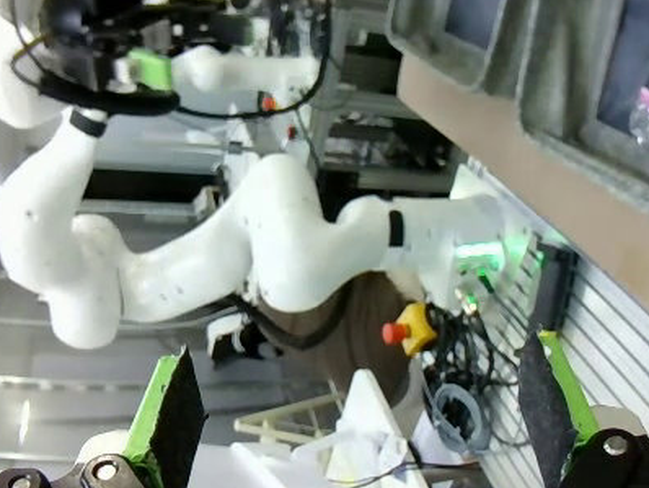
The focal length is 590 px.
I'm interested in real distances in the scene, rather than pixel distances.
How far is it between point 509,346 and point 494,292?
8.8 cm

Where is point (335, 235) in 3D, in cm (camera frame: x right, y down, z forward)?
(1.4, -1.1, 81.5)

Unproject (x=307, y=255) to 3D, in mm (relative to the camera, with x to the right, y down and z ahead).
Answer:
(-22, 15, 781)

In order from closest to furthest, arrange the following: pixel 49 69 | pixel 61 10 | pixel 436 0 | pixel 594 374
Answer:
pixel 61 10
pixel 49 69
pixel 594 374
pixel 436 0

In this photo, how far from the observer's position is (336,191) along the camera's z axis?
2.142 metres

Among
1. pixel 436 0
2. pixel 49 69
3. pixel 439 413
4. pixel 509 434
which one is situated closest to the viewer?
pixel 49 69

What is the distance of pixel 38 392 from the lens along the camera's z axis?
3518 mm

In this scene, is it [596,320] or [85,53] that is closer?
[85,53]

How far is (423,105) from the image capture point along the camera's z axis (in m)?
0.901

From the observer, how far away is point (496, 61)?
0.594m

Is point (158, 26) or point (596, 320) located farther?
point (596, 320)

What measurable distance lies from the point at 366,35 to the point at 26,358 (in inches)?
124.45

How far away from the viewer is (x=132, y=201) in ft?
15.651

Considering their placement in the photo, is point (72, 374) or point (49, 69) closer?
point (49, 69)

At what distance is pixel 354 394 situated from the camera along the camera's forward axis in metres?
1.209

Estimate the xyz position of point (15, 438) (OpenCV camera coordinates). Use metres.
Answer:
(-1.852, 1.195, 3.155)

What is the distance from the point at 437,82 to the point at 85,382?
11.682 ft

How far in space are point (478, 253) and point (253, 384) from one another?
9.936 ft

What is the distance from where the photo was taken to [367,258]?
33.78 inches

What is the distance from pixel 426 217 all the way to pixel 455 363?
0.292m

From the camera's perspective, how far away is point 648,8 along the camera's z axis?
45.6 centimetres

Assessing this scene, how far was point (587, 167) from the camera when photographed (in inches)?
18.21

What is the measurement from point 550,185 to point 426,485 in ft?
1.916
